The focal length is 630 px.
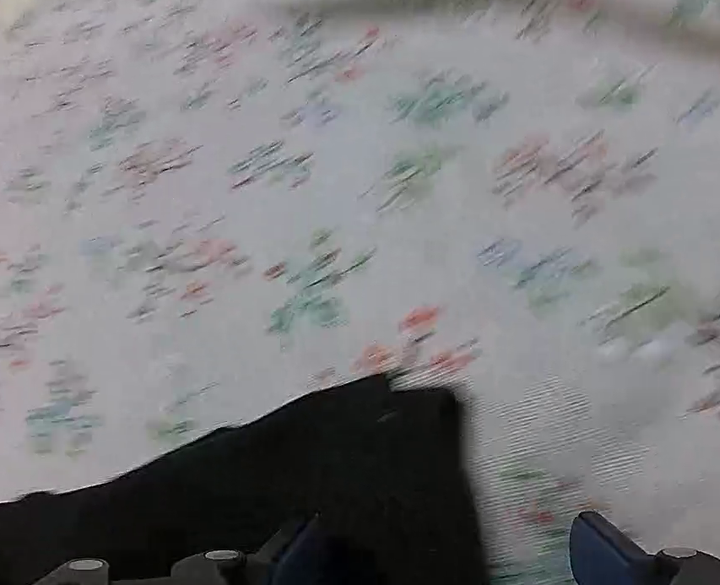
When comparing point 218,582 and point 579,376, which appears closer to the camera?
point 218,582

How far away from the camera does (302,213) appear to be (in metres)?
0.250

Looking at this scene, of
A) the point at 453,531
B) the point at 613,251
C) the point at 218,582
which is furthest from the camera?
the point at 613,251

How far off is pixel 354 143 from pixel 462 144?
1.99 inches

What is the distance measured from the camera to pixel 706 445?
133 mm

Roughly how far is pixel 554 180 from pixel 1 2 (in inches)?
31.04

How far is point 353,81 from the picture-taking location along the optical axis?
28.6 centimetres

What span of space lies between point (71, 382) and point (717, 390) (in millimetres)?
267

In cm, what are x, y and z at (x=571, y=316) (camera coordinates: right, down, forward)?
(6.0, 0.6, 16.9)

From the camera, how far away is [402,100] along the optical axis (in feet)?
0.857

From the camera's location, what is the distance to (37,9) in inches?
22.45

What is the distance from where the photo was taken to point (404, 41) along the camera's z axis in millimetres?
287

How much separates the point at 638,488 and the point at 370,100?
0.201 meters

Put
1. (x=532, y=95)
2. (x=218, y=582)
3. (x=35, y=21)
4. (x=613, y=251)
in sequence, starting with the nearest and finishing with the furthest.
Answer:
(x=218, y=582) → (x=613, y=251) → (x=532, y=95) → (x=35, y=21)

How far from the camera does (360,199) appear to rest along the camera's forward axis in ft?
0.778

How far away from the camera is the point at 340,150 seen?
26.0 centimetres

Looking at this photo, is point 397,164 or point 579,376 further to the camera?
point 397,164

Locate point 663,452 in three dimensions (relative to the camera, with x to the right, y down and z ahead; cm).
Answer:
(7.4, 3.9, 13.7)

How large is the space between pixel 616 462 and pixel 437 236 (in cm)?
9.7

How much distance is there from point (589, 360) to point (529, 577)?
0.061 m

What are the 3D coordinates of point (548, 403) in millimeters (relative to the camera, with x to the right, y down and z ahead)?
(49, 29, 158)

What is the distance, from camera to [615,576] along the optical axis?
0.301ft

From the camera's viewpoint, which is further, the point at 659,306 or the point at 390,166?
the point at 390,166
